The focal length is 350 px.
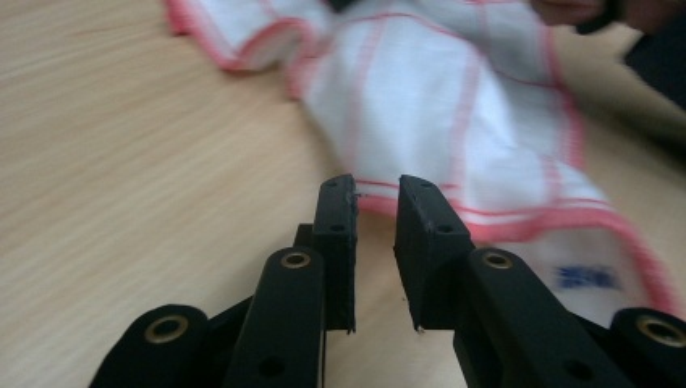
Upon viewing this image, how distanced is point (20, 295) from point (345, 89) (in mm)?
153

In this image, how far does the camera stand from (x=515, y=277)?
0.06 m

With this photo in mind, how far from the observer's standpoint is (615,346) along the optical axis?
0.06m

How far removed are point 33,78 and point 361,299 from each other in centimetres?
20.8

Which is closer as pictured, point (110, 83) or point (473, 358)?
point (473, 358)

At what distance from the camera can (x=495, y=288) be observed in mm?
61

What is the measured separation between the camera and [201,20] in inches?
8.14

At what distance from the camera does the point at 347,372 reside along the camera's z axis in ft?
0.41

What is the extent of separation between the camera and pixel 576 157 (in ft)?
0.62

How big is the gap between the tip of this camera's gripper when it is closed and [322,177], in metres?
0.06

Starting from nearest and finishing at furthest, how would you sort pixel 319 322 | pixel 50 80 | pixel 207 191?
1. pixel 319 322
2. pixel 207 191
3. pixel 50 80

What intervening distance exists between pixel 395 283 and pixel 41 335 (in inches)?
5.10

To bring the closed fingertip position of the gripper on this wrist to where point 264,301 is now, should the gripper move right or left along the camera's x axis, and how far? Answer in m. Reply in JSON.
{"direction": "left", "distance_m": 0.023}

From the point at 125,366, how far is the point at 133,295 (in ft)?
0.31

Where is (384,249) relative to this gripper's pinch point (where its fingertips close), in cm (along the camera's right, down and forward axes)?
(0.8, 1.6, 3.7)

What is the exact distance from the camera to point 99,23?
21.6 cm

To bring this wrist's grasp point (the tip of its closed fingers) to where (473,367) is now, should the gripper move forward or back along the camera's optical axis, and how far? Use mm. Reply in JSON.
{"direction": "back", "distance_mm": 49}

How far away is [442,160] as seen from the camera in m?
0.13

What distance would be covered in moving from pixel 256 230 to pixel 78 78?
138mm

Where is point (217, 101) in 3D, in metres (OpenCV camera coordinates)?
(-0.068, -0.050, 0.189)

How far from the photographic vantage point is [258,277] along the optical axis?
0.14 m

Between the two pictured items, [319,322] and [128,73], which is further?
[128,73]

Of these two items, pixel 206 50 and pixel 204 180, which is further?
pixel 206 50

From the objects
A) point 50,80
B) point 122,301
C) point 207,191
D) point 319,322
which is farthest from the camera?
point 50,80

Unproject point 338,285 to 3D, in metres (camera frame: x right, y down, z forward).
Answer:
(-0.001, 0.020, 0.077)

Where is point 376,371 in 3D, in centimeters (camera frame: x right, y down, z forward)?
(1.2, 6.3, 12.5)

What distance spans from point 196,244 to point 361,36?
0.13 metres
